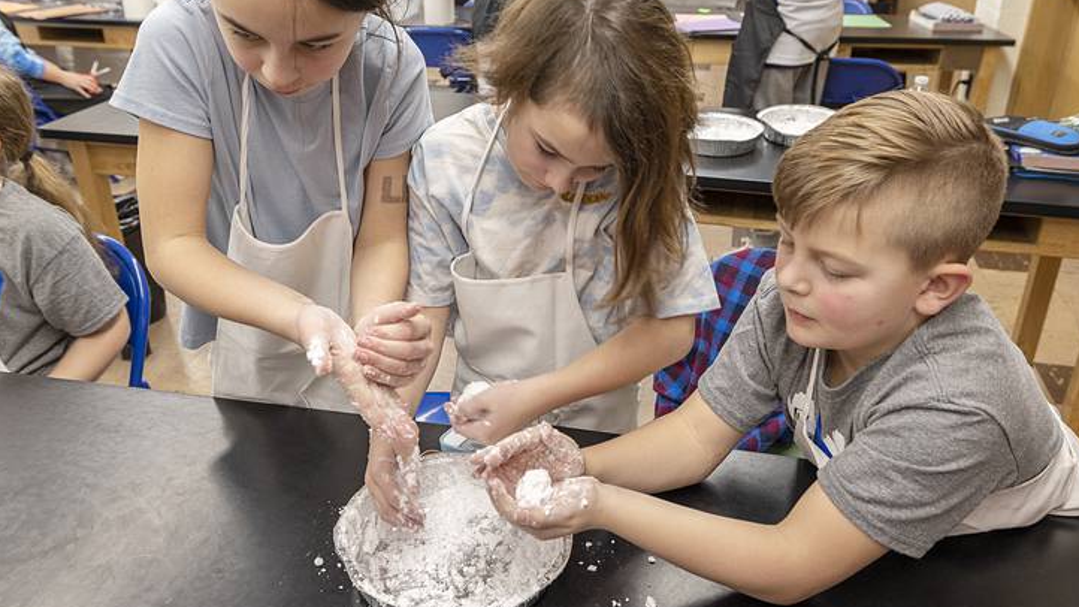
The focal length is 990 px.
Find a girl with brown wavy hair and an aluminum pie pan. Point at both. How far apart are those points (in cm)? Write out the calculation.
Girl with brown wavy hair: pixel (564, 210), depth ≈ 124.5 cm
Aluminum pie pan: pixel (395, 606), depth ≈ 86.7 cm
Difference in the image plane ≈ 38.2 cm
Depth difference = 124.5 - 86.7 = 37.8 cm
Distance = √(difference in the image plane² + depth difference²) = √(38.2² + 37.8²) = 53.7 cm
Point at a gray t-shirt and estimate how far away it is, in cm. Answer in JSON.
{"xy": [898, 416], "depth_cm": 94.3}
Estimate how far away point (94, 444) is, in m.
1.083
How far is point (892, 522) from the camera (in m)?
0.917
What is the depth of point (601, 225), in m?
1.241
